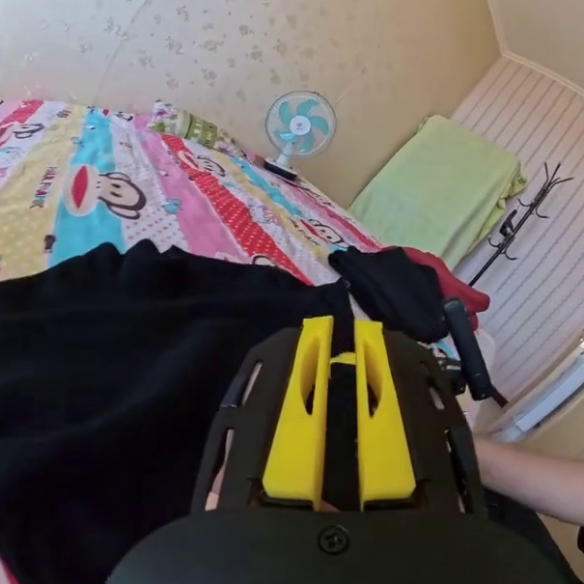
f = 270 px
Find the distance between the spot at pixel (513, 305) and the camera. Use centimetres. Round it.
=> 213 cm.
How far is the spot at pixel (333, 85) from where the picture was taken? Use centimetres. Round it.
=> 178 cm.
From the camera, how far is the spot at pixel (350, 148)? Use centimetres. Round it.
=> 232 cm.
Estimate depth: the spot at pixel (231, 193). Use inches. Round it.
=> 35 in.
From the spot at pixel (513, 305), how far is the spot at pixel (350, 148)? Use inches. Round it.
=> 88 in.
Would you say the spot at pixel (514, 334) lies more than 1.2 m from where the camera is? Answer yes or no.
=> Yes.
